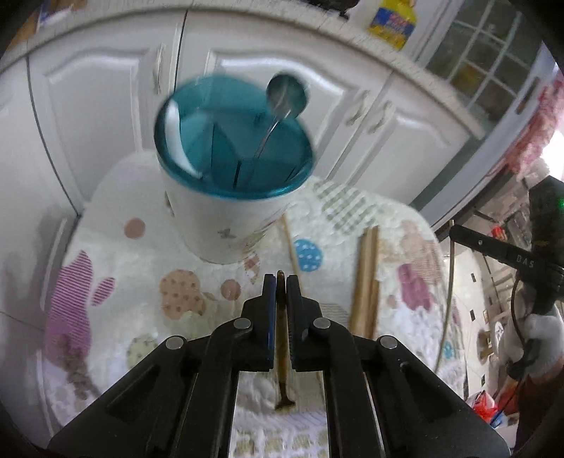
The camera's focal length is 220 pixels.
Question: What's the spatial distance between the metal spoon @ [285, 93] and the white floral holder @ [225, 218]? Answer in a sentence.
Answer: I'd say 112 millimeters.

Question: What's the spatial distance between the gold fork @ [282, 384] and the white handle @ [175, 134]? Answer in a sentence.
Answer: I'd say 214 millimeters.

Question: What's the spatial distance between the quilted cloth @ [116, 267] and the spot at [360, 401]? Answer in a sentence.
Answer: I'd say 225 millimeters.

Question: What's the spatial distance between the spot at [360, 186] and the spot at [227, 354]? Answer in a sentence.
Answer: I'd say 715 millimeters.

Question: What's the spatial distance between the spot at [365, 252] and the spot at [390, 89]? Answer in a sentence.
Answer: I'd say 403 millimeters.

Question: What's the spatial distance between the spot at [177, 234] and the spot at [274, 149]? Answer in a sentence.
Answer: I'd say 133 millimeters.

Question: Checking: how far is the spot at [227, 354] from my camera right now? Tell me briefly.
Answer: 62 millimeters, roughly.

